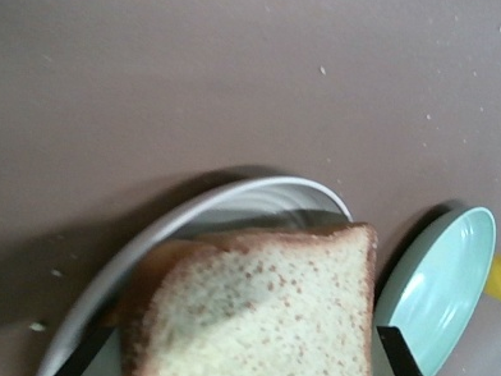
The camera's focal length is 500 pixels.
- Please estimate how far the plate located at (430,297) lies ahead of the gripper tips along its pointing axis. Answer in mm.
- Close to 319 mm.
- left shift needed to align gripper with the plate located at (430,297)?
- No.
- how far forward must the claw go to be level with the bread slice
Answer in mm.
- 34 mm forward.
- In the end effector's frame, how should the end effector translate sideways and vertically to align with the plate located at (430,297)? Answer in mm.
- Move the gripper 160 mm right and 107 mm down.
